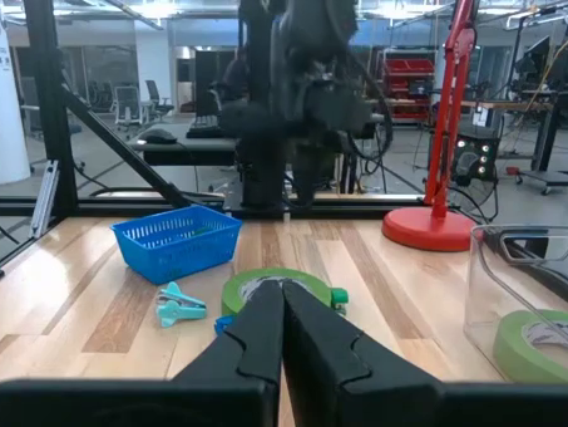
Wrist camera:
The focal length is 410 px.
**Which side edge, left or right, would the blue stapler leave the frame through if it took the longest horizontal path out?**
right

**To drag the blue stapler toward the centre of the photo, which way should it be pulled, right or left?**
right

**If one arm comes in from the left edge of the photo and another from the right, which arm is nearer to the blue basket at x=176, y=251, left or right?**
left

